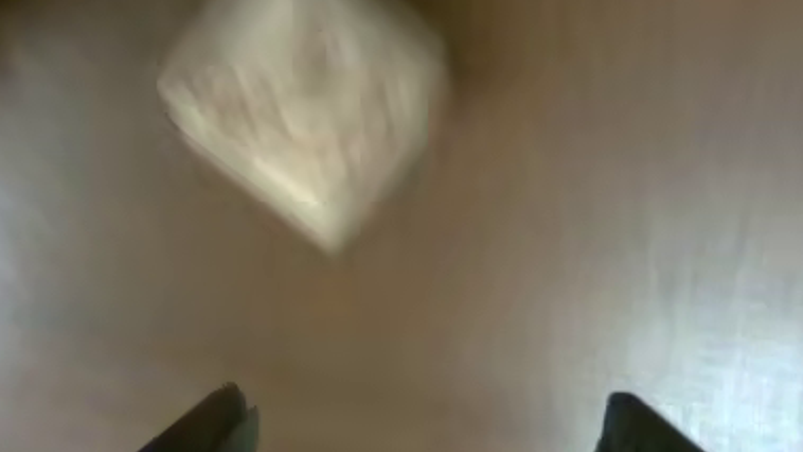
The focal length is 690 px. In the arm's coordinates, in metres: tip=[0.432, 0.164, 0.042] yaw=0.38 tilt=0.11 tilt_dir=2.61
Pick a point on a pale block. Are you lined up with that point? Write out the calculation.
Pale block: pixel (306, 85)
Spot straight below the gripper: (439, 261)
Offset right in the picture ≈ -0.018 m
Offset up in the picture ≈ 0.043 m
Picture right, in the arm's axes = (cos(yaw), sin(yaw)) = (cos(0.38), sin(0.38)) = (0.929, 0.371)
Picture up, in the arm's axes = (-sin(yaw), cos(yaw)) = (-0.371, 0.929)
Move = offset right · picture right + offset up · picture up = -0.018 · (0.929, 0.371) + 0.043 · (-0.371, 0.929) = (-0.033, 0.033) m
Goal = tip + move = (0.432, 0.164) + (-0.033, 0.033) = (0.399, 0.197) m
Length of the move = √((-0.033)² + 0.033²) = 0.047 m
Lined up (within 0.02 m)? 0.047 ≥ 0.02, so no
